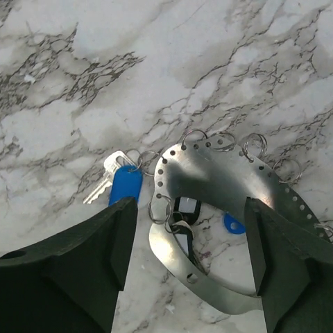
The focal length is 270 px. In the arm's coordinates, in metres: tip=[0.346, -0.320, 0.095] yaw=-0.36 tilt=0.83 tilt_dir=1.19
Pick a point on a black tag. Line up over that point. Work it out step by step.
Black tag: pixel (185, 208)
Where the gripper would land: (191, 189)
Gap right in the image ≈ -0.005 m
Gap up in the image ≈ -0.017 m
Image right, in the arm's axes = (cos(yaw), sin(yaw)) = (cos(-0.36), sin(-0.36)) = (0.936, -0.352)
Image up, in the arm's axes = (-sin(yaw), cos(yaw)) = (0.352, 0.936)
Move = gap right × image right + gap up × image up = -0.005 × (0.936, -0.352) + (-0.017) × (0.352, 0.936) = (-0.011, -0.014) m
New position = tip + move = (0.346, -0.320) + (-0.011, -0.014) = (0.335, -0.334) m
Distance to move = √((-0.011)² + (-0.014)²) = 0.018 m
Lined up before the move (within 0.02 m)? 0.018 < 0.02, so yes
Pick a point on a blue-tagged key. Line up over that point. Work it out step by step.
Blue-tagged key: pixel (124, 184)
Where the gripper would land: (191, 189)
Gap right in the image ≈ -0.054 m
Gap up in the image ≈ 0.004 m
Image right, in the arm's axes = (cos(yaw), sin(yaw)) = (cos(-0.36), sin(-0.36)) = (0.936, -0.352)
Image up, in the arm's axes = (-sin(yaw), cos(yaw)) = (0.352, 0.936)
Move = gap right × image right + gap up × image up = -0.054 × (0.936, -0.352) + 0.004 × (0.352, 0.936) = (-0.049, 0.023) m
New position = tip + move = (0.346, -0.320) + (-0.049, 0.023) = (0.297, -0.297) m
Distance to move = √((-0.049)² + 0.023²) = 0.054 m
Lined up before the move (within 0.02 m)? 0.054 ≥ 0.02, so no
